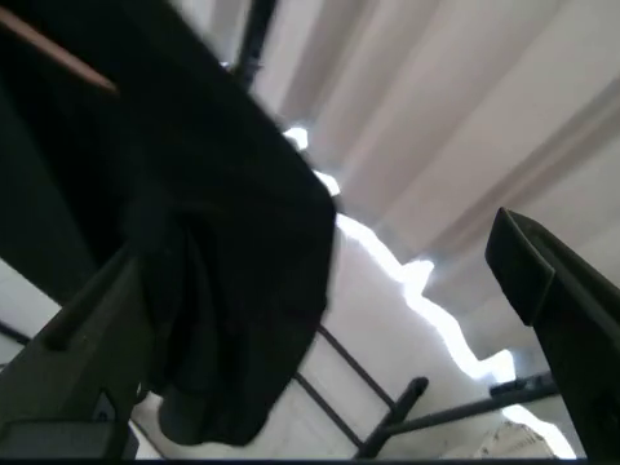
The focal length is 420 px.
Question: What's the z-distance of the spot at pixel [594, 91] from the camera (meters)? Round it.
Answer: 0.76 m or so.

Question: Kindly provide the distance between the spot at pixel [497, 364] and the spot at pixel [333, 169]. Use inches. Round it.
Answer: About 29 in.

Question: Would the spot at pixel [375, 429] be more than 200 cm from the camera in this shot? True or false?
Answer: false

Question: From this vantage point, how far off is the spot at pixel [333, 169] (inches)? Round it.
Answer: 51 in or so.

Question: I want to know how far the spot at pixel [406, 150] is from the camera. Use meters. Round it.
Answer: The spot at pixel [406, 150] sits about 1.08 m away.

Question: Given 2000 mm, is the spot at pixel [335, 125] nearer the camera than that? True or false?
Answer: true

